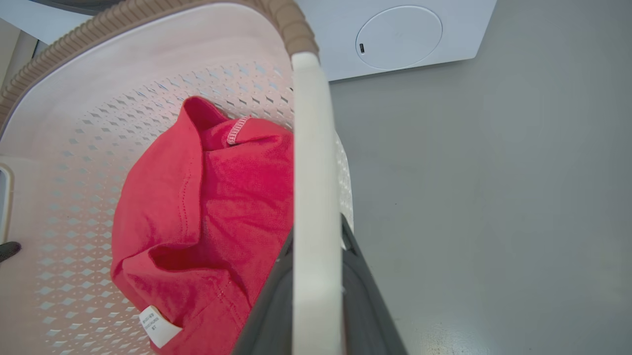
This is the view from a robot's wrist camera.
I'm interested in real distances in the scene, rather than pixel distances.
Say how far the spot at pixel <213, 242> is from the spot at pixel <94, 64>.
13.5 cm
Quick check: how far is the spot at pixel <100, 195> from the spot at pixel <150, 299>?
13.1 cm
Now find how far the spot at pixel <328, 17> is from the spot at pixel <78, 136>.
22.3 cm
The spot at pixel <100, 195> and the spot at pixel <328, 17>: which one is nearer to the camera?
The spot at pixel <328, 17>
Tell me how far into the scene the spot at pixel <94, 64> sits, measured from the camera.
14.5 cm
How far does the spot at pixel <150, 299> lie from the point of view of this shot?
15.6 cm
